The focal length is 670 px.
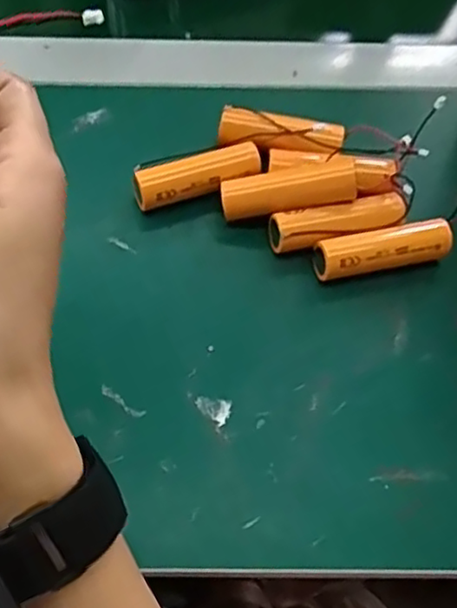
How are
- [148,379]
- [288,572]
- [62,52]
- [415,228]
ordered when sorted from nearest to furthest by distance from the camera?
[288,572]
[148,379]
[415,228]
[62,52]

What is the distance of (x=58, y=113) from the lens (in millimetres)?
417

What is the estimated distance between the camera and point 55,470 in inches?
7.33

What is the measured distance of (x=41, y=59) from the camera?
1.468ft

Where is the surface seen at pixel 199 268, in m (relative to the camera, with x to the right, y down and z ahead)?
(-0.017, -0.019, 0.383)

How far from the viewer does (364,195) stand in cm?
38.9

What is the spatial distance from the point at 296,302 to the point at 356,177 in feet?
0.239

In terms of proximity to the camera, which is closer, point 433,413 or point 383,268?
point 433,413

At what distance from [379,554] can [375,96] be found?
28.8 cm

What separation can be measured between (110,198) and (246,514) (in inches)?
7.65

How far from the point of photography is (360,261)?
372mm

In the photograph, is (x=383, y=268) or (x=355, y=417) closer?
(x=355, y=417)

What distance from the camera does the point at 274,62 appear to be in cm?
46.0

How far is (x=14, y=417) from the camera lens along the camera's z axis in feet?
0.588

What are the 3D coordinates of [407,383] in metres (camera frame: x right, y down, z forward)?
(0.092, 0.043, 0.358)

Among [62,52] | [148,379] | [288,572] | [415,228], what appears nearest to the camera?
[288,572]

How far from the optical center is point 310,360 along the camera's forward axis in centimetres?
35.9

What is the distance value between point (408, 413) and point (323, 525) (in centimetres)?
7.5

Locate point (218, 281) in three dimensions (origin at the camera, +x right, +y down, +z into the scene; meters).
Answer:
(-0.006, -0.011, 0.379)

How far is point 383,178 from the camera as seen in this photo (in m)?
0.391

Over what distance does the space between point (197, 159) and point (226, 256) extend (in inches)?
2.24

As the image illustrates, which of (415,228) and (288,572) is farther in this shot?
(415,228)

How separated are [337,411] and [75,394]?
13.5 centimetres
